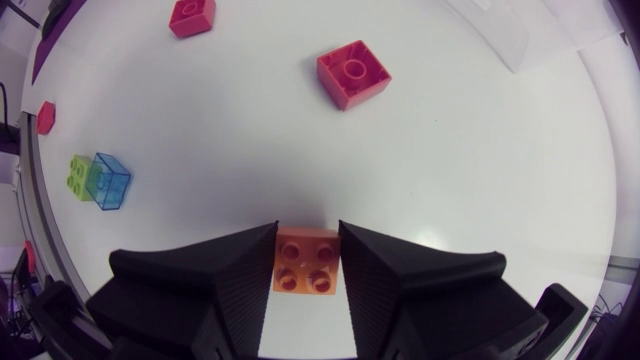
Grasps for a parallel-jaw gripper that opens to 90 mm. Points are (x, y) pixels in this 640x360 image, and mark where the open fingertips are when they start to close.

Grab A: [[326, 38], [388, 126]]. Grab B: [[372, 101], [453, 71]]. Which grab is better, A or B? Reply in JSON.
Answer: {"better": "A", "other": "finger_hits_object"}

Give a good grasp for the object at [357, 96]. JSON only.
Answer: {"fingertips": [[308, 105], [386, 61]]}

